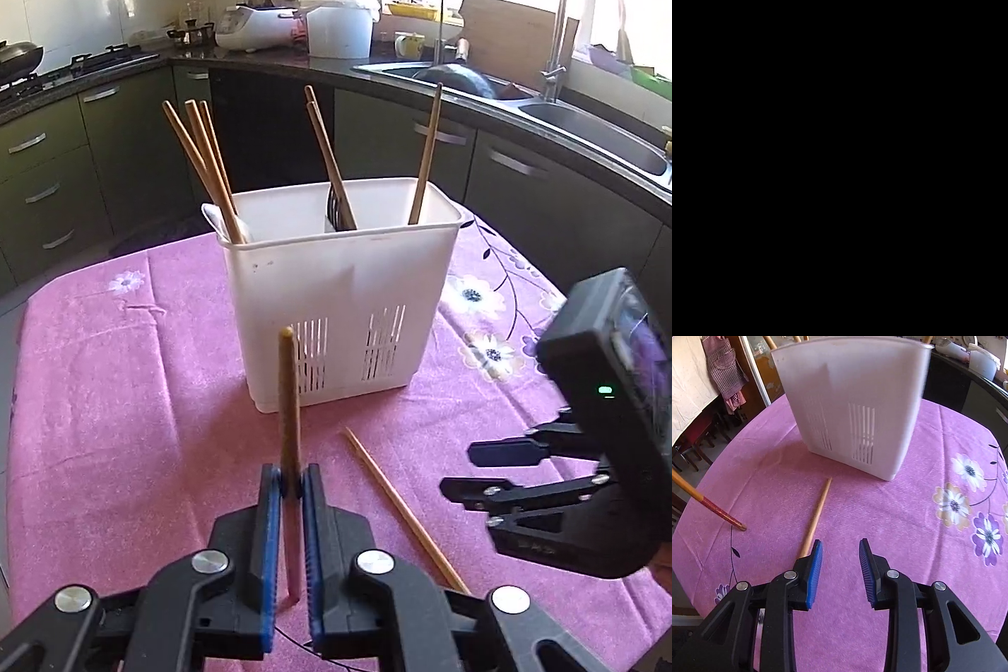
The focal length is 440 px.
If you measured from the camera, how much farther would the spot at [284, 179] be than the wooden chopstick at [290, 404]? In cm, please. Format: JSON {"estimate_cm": 118.7}
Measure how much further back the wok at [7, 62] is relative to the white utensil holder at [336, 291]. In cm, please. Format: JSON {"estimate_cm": 73.9}
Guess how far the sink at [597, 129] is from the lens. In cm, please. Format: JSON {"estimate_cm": 90.1}
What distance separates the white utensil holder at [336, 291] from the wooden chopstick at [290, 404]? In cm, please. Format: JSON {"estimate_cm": 13.3}
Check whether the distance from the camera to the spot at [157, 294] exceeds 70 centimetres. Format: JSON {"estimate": false}
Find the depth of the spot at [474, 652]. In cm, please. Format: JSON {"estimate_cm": 6.2}
